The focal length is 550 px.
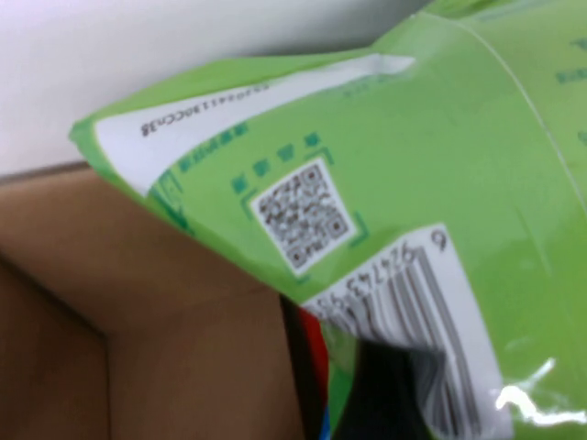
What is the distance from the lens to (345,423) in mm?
76

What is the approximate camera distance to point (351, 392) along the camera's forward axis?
0.085m

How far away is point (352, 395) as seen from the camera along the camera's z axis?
0.274 ft

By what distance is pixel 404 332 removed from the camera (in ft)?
0.301

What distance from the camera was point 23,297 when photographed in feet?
0.679

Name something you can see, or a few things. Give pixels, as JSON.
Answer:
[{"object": "green bag", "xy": [394, 166]}]
